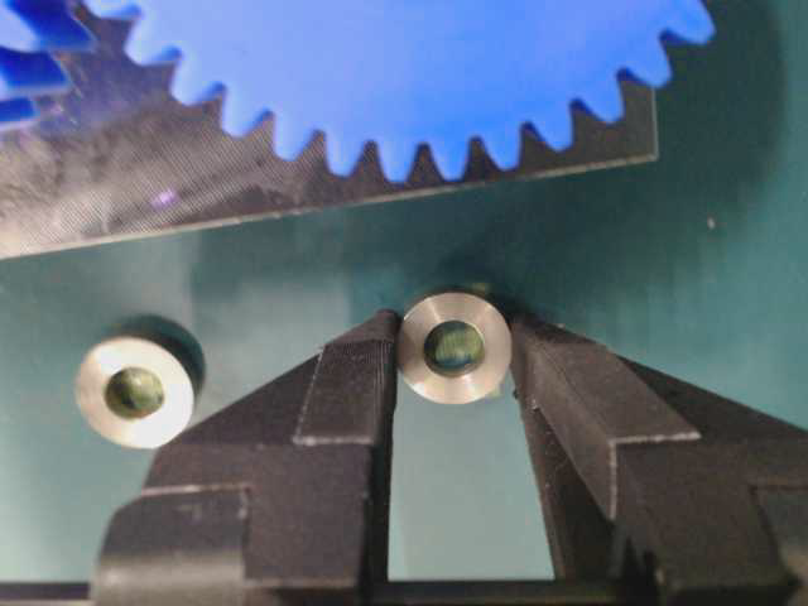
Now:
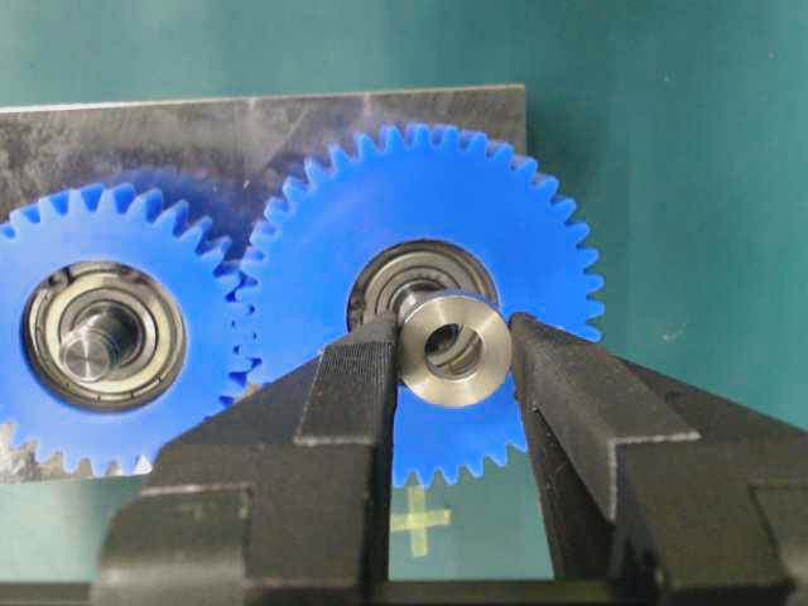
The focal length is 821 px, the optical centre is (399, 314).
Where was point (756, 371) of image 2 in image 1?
out of view
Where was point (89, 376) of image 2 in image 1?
out of view
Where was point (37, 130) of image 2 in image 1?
out of view
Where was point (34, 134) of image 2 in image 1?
out of view
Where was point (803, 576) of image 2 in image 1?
on the gripper
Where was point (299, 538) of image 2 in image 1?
on the gripper
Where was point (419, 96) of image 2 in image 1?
out of view
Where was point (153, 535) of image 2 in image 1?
on the gripper
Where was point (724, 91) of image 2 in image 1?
out of view
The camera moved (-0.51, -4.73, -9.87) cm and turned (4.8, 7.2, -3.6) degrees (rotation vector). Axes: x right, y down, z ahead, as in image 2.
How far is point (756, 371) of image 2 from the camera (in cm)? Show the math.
Same point in image 1: out of view, so can't triangulate
Depth ~ 26.5 cm
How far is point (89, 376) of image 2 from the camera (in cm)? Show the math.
Same point in image 1: out of view, so can't triangulate
Depth ~ 16.3 cm
